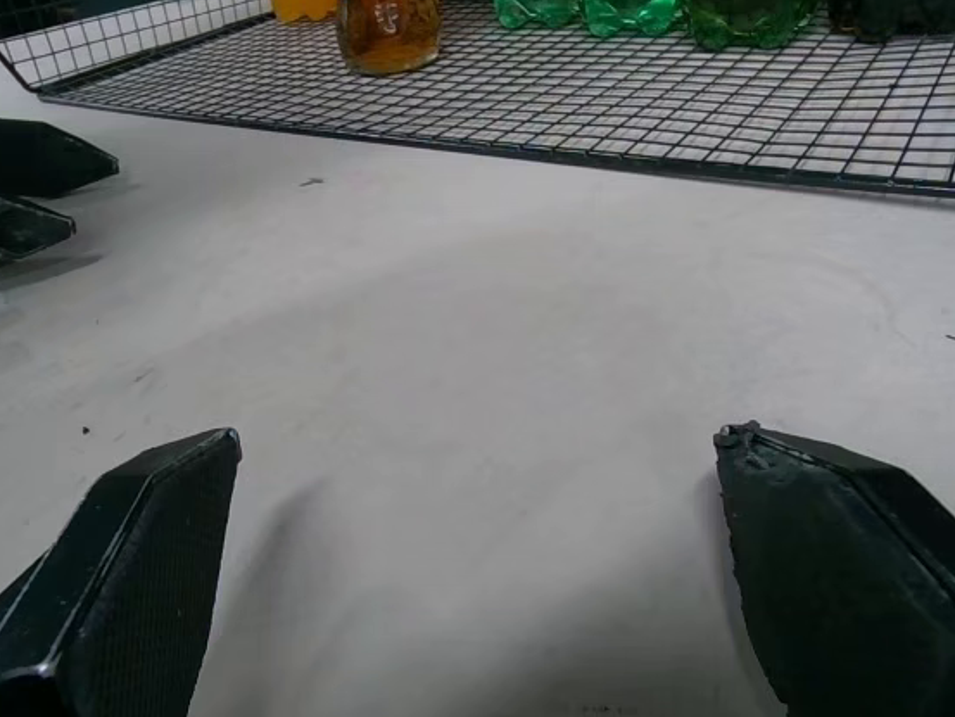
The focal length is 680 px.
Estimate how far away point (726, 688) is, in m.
0.09
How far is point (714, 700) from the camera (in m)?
0.09
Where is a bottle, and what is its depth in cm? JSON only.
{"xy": [736, 7], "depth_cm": 28.0}
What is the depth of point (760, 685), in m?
0.09
